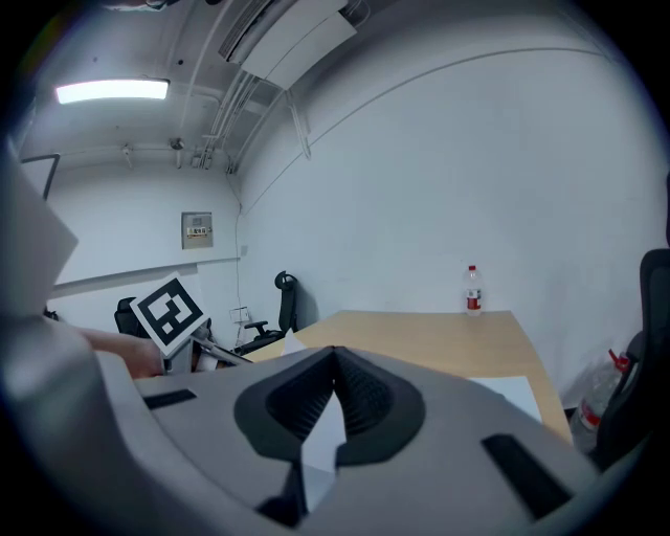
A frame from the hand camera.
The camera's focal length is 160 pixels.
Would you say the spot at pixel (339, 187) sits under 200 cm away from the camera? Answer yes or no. yes
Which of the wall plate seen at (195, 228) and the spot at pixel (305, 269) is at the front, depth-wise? the spot at pixel (305, 269)
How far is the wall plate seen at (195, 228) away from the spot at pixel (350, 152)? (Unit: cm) 230.2 cm
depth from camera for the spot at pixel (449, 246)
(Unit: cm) 65.3 cm
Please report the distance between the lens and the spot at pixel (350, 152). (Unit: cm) 91.4 cm
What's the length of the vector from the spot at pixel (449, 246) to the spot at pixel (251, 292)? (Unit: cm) 249.2 cm
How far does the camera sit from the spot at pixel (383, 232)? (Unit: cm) 86.1 cm
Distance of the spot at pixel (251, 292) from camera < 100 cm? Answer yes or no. no
